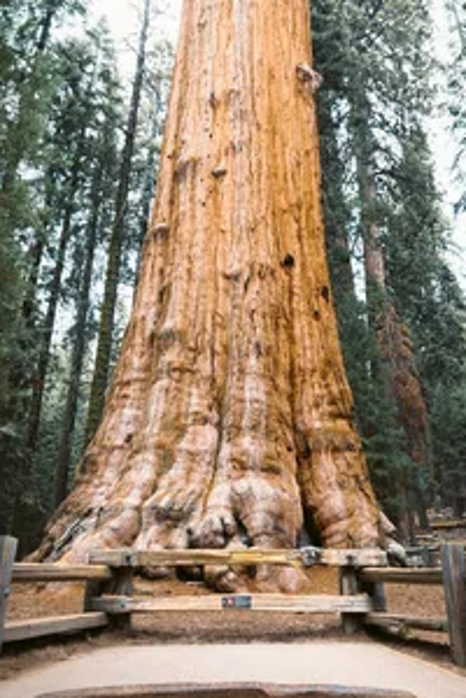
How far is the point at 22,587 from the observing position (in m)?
7.34

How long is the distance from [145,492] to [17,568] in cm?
235

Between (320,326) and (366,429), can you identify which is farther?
(366,429)

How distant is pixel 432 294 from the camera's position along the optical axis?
16.7 meters

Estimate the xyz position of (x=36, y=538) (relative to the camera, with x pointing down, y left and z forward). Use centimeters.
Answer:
(581, 609, 1981)

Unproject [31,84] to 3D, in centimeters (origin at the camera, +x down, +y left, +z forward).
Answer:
(-536, 404, 1189)

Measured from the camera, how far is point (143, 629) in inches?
242

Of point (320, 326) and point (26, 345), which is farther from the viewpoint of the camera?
point (26, 345)

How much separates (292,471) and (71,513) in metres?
2.60

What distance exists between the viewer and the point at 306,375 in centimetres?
803

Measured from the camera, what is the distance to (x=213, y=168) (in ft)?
28.7

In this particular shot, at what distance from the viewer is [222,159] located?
8.75 meters

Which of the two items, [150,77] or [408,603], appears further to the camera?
[150,77]

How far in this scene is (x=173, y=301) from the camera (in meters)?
8.21

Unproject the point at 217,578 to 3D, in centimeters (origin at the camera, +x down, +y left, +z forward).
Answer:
(231, 14, 644)

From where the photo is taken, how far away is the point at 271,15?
9.58m

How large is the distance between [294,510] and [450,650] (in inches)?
92.4

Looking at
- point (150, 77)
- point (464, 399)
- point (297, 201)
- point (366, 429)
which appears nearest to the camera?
point (297, 201)

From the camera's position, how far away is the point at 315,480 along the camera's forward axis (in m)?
7.53

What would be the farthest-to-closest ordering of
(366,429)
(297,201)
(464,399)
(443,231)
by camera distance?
(464,399) → (443,231) → (366,429) → (297,201)

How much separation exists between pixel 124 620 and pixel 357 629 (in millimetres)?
2308

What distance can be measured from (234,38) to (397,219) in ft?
25.4

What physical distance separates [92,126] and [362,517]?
18.4m
